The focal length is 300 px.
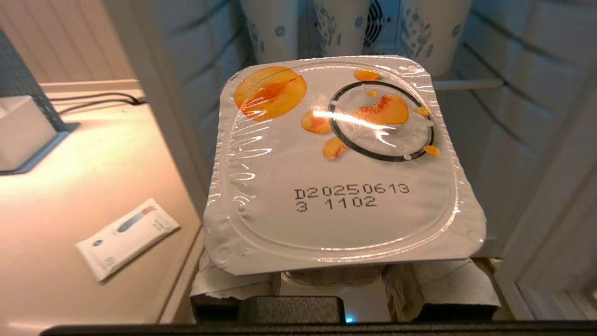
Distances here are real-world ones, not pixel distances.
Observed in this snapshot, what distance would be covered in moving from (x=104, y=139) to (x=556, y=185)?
78.9 centimetres

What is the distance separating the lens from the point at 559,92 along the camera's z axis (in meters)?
0.23

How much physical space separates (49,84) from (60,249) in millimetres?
719

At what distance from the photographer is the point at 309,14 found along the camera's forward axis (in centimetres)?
37.5

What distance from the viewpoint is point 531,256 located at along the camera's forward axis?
0.28 m

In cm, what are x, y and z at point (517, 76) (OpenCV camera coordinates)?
(20.2, -8.6, 27.8)

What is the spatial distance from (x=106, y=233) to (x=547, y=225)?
1.790 ft

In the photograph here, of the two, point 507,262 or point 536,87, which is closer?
point 536,87

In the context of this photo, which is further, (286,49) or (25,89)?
(25,89)

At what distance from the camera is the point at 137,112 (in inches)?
30.45

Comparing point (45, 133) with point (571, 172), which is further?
point (45, 133)

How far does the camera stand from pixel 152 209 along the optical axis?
48.7 centimetres

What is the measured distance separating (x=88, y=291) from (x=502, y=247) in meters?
0.51

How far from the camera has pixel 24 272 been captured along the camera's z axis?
422 millimetres

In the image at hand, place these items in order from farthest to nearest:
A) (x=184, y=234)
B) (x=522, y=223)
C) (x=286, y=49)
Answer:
(x=184, y=234) → (x=286, y=49) → (x=522, y=223)

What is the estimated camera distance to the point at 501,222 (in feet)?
1.07

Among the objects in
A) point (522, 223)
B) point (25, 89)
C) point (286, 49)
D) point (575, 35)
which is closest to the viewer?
point (575, 35)

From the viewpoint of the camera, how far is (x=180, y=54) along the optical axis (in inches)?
9.96

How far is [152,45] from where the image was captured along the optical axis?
8.90 inches

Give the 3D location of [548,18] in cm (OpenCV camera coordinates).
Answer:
(19.7, -11.9, 23.8)

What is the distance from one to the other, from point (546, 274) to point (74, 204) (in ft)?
2.17

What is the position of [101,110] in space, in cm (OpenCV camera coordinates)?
(-52.4, -15.6, 80.3)

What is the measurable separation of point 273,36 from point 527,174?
0.30m
